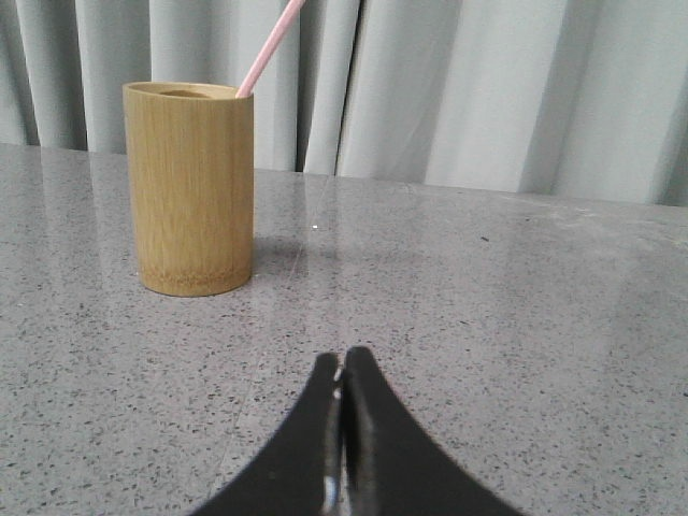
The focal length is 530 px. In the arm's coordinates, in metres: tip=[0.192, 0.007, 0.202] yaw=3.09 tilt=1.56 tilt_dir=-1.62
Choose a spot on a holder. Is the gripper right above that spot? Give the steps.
Holder: pixel (190, 188)
Where the gripper would land: below the picture
Gap right in the picture ≈ -0.094 m
Gap up in the picture ≈ 0.212 m
Picture right, in the arm's axes = (cos(yaw), sin(yaw)) = (cos(3.09), sin(3.09)) = (-0.999, 0.052)
Picture up, in the arm's axes = (-sin(yaw), cos(yaw)) = (-0.052, -0.999)
Move = gap right · picture right + gap up · picture up = -0.094 · (-0.999, 0.052) + 0.212 · (-0.052, -0.999) = (0.083, -0.217) m
Target = tip + move = (0.192, 0.007) + (0.083, -0.217) = (0.275, -0.210) m
Distance to move = √(0.083² + (-0.217)²) = 0.232 m
Lined up (within 0.02 m)? 0.232 ≥ 0.02, so no
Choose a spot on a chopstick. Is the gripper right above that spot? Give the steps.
Chopstick: pixel (271, 48)
Where the gripper would land: below the picture
Gap right in the picture ≈ -0.048 m
Gap up in the picture ≈ 0.249 m
Picture right, in the arm's axes = (cos(yaw), sin(yaw)) = (cos(3.09), sin(3.09)) = (-0.999, 0.052)
Picture up, in the arm's axes = (-sin(yaw), cos(yaw)) = (-0.052, -0.999)
Move = gap right · picture right + gap up · picture up = -0.048 · (-0.999, 0.052) + 0.249 · (-0.052, -0.999) = (0.035, -0.251) m
Target = tip + move = (0.192, 0.007) + (0.035, -0.251) = (0.227, -0.244) m
Distance to move = √(0.035² + (-0.251)²) = 0.253 m
Lined up (within 0.02 m)? 0.253 ≥ 0.02, so no
